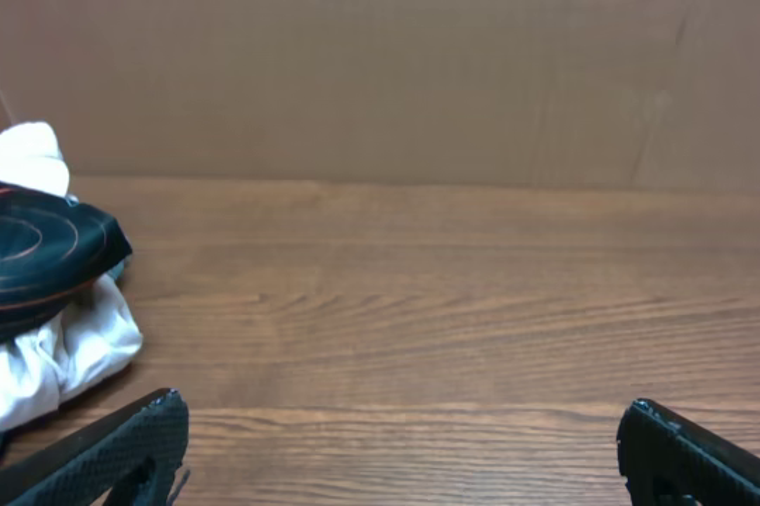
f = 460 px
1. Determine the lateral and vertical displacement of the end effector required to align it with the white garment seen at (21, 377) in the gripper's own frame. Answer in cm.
Left 20.0 cm, down 8.9 cm.
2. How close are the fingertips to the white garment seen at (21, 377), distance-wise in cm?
24.6 cm.
